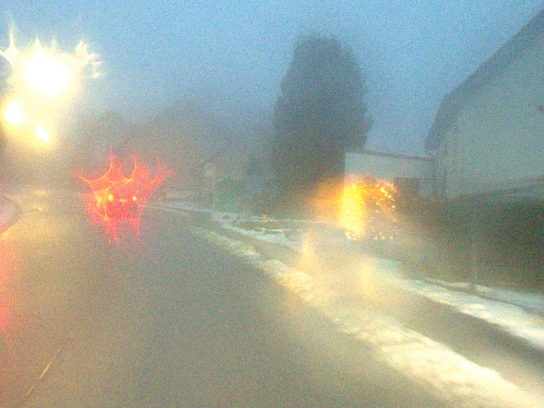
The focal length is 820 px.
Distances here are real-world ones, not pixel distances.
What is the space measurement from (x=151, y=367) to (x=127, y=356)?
598 millimetres

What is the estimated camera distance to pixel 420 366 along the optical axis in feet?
24.8

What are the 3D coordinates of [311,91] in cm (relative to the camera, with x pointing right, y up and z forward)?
(190, 510, 3928)

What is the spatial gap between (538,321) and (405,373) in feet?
10.4

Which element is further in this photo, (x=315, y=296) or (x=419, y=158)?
(x=419, y=158)

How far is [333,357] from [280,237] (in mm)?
19494

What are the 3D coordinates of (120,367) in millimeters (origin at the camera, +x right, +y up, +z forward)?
(-1368, -1412, 7400)

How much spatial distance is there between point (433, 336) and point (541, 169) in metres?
16.0

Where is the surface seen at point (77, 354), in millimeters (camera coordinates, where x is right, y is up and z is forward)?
(-1906, -1406, 7979)

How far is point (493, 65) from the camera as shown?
2359 cm

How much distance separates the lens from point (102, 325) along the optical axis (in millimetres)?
9745

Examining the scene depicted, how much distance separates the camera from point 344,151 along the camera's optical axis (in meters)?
38.8

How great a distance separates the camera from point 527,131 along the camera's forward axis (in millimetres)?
23166

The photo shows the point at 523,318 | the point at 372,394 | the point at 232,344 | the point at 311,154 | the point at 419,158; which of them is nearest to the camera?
the point at 372,394

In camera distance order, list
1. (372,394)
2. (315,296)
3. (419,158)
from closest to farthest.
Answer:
(372,394) < (315,296) < (419,158)

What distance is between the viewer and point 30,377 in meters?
6.99

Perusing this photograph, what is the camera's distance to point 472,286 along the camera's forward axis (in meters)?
14.1

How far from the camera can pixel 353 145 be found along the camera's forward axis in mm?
38783

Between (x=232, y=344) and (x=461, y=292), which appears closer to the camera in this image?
(x=232, y=344)

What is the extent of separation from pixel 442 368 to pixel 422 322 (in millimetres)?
2374

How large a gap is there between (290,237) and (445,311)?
16534mm

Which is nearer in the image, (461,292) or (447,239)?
(461,292)

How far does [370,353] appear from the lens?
27.6ft
